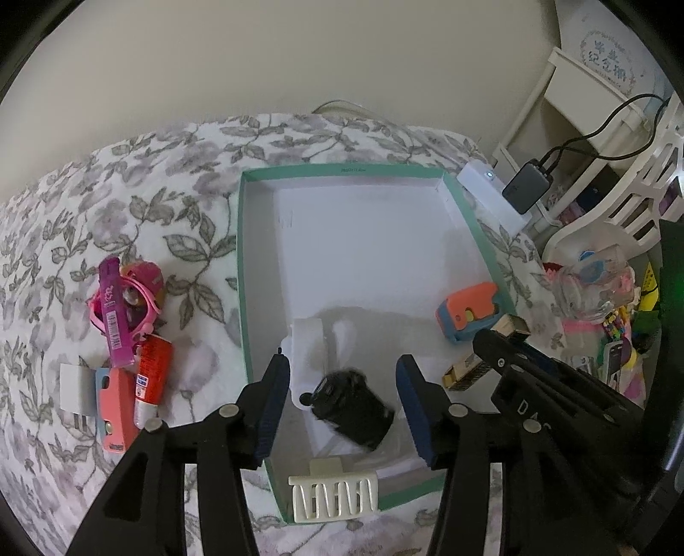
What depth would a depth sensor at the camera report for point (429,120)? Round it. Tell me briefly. The depth is 15 inches.
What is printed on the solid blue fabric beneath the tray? The fabric is not solid blue; it is pale with a floral and leaf pattern.
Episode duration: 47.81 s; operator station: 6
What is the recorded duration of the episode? 47.81 s
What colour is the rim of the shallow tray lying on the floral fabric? The rim of the tray is green.
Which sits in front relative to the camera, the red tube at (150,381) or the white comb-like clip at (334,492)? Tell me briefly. the white comb-like clip
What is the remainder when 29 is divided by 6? The remainder when 29 is divided by 6 is 5.
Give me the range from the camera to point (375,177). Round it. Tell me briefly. Maybe 11 inches.
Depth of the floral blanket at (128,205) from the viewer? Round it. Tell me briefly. Roughly 9 inches from the viewpoint.
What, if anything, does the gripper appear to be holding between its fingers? A dark, roughly cylindrical object appears between the gripper's fingers.
